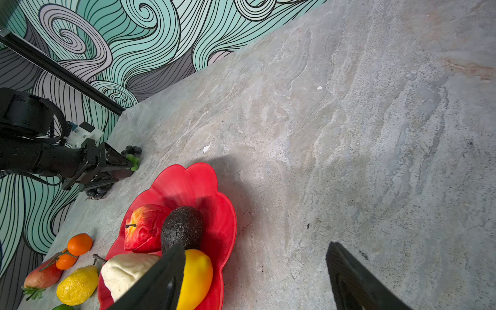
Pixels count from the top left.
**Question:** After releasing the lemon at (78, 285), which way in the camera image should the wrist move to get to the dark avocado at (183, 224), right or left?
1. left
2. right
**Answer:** 2

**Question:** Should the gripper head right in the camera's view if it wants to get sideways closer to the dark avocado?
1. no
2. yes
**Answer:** 1

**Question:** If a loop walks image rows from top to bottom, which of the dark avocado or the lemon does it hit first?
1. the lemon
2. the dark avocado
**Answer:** 2

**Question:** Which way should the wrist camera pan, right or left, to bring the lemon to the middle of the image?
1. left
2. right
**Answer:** 1

